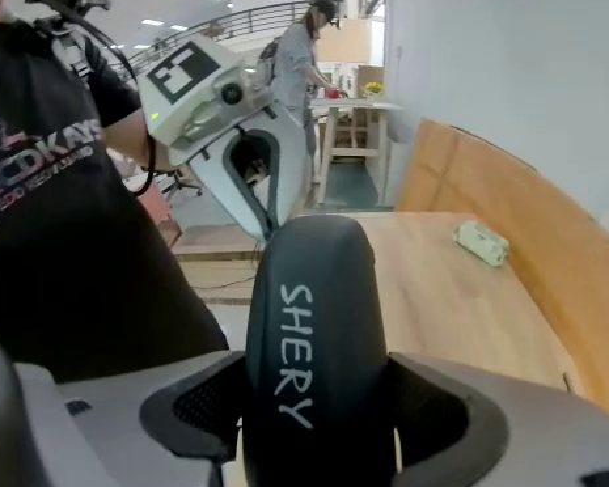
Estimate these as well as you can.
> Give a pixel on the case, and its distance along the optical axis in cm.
(x=313, y=356), 7cm
